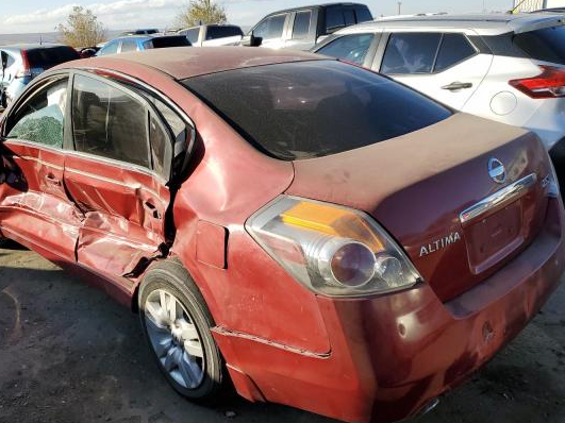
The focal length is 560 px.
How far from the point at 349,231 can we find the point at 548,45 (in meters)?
3.93

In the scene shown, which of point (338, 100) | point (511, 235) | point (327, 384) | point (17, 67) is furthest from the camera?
point (17, 67)

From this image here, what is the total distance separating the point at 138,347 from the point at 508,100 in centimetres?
363

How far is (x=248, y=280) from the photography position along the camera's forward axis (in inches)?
84.7

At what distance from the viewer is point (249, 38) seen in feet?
32.8

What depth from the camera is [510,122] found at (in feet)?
15.8

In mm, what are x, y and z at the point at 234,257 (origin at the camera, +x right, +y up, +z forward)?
(-187, -180, 2185)

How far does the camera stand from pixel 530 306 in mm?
2409

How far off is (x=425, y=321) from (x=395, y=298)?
5.8 inches

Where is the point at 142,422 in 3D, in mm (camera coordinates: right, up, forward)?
(-671, -1009, 2648)

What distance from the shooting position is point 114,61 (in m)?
3.23

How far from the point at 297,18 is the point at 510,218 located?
35.9 ft

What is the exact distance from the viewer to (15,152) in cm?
399

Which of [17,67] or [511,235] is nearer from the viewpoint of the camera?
[511,235]

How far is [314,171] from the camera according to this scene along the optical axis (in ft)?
7.38

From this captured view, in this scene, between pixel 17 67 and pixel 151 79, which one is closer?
pixel 151 79

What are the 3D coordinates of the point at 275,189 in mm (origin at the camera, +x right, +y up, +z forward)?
(-29, 85, 2191)

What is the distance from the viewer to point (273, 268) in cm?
205

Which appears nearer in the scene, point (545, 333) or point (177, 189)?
point (177, 189)

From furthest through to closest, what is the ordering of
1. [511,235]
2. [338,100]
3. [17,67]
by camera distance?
[17,67] → [338,100] → [511,235]

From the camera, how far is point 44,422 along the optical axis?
2.68m

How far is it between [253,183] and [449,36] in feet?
12.9

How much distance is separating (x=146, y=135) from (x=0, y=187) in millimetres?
2034
